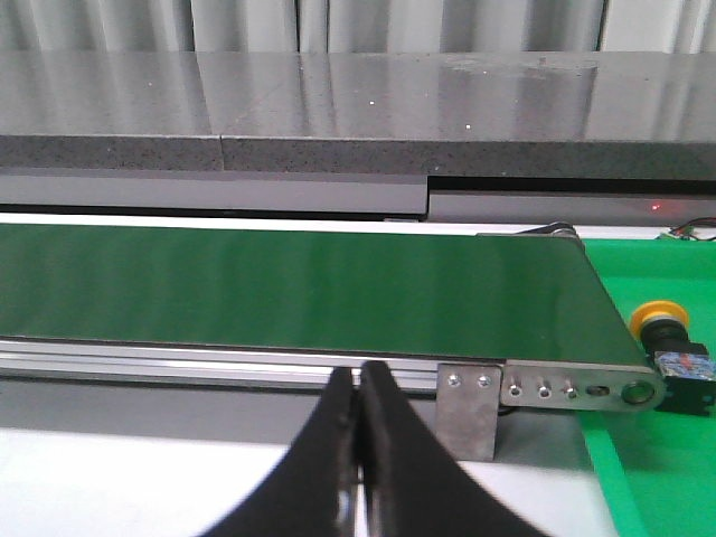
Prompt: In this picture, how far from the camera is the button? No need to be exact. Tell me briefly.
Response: Estimated at 368 mm.

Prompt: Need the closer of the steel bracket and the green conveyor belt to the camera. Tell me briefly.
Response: Closer: the steel bracket

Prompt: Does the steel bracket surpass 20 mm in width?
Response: Yes

